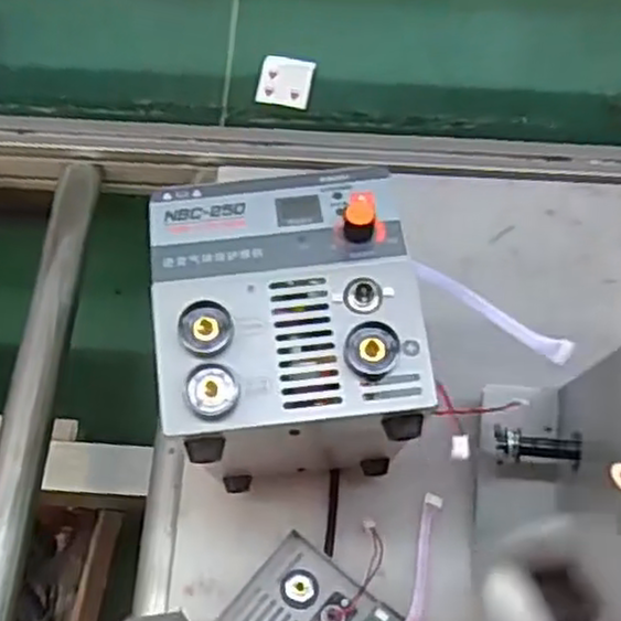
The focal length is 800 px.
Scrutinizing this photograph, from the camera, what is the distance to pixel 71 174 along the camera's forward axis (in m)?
0.891

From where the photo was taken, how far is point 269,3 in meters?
1.052

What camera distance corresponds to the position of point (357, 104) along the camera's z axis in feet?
3.060

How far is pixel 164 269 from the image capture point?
483 mm

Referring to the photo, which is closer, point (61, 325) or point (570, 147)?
point (61, 325)

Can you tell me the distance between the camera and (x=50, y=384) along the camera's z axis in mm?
776

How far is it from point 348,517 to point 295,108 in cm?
48.2

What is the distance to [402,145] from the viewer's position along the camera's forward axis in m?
0.928

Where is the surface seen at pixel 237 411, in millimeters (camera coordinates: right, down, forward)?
(-41, 57, 448)

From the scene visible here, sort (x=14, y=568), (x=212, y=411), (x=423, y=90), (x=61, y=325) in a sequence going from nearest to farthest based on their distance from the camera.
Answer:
1. (x=212, y=411)
2. (x=14, y=568)
3. (x=61, y=325)
4. (x=423, y=90)

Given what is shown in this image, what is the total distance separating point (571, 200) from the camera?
0.885 m

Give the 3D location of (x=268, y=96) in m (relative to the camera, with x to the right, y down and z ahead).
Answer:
(-0.049, -0.249, 0.941)

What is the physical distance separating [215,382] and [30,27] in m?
0.761

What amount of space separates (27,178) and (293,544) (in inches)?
21.55

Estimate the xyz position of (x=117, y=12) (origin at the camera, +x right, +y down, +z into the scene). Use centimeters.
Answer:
(-25.0, -38.5, 103.8)

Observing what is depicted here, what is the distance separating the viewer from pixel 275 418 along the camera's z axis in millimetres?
448

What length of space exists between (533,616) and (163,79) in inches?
30.69

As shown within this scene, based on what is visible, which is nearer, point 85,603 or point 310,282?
point 310,282

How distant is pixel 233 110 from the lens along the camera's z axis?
3.065 feet

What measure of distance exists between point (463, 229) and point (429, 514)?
12.64 inches

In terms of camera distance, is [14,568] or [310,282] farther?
[14,568]

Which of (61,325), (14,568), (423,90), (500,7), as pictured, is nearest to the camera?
(14,568)

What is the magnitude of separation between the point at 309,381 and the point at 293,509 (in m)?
0.278
